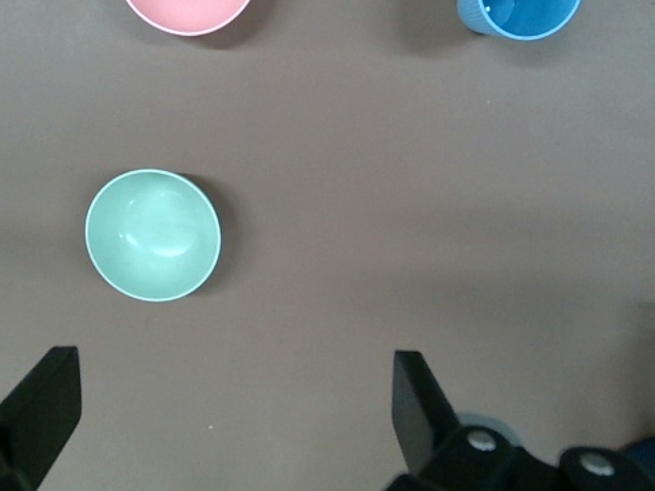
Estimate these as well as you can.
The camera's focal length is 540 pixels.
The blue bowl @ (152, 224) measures 0.136 m across.
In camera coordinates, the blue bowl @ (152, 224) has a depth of 0.577 m.
